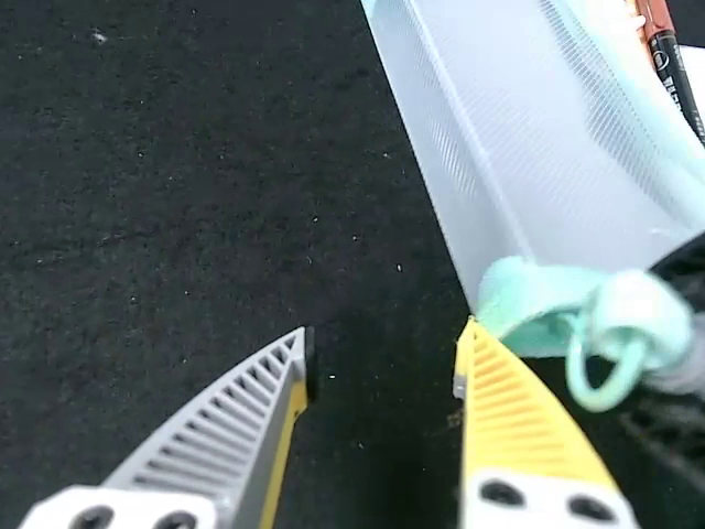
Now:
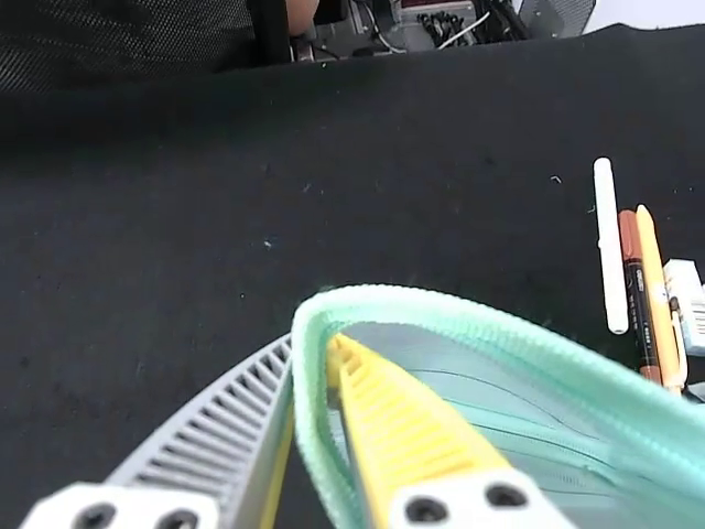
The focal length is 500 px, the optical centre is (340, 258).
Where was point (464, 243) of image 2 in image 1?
[369, 132]
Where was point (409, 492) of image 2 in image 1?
on the gripper
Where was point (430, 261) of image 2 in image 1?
[327, 153]
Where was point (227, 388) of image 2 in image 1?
on the gripper
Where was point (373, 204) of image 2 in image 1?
[255, 90]
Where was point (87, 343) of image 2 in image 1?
out of view
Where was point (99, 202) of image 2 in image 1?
out of view
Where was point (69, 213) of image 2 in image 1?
out of view
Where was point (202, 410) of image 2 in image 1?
on the gripper
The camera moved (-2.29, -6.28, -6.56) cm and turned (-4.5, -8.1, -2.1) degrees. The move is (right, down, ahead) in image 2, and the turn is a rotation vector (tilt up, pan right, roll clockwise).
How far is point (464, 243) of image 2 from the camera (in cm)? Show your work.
Same point in image 1: (369, 132)
Lens distortion: small
Corrected for the turn = (369, 132) rotated by (4.5, 8.1, 2.1) degrees = (448, 89)
Disparity in y = 89 − 243 = -154 px
Pixels from centre = 89 − 258 = -169 px
Depth = (focal length × move down − pixels from centre × move ahead) ÷ disparity = (500 × (-6.28) − (-169) × (-6.56)) ÷ (-154) = (-3140 − 1108.64) ÷ (-154) = -4248.64 ÷ (-154) = 27.6 cm
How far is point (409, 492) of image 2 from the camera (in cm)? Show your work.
Same point in image 1: it moves with the camera, so can't triangulate
Depth ≈ 7.4 cm
